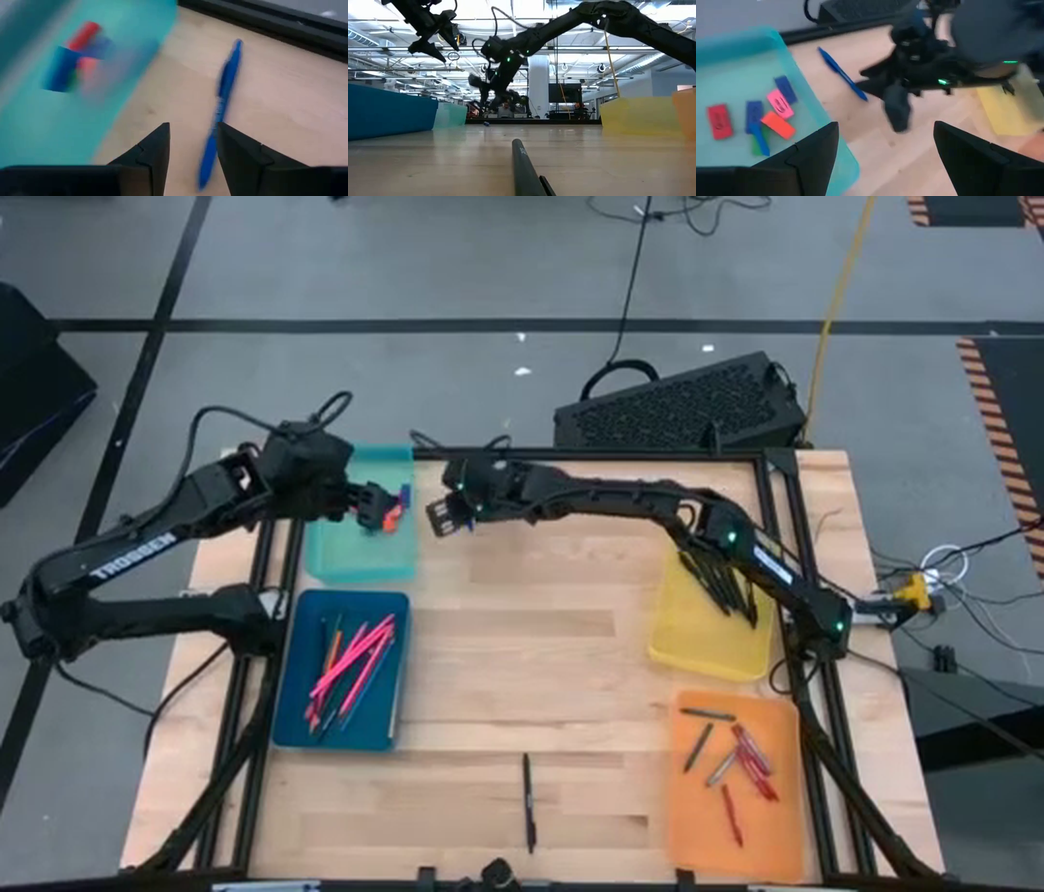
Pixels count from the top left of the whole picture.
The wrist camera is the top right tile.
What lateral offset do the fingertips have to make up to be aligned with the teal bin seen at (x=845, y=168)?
left by 0.053 m
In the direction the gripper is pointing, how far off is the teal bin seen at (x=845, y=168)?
0.140 m
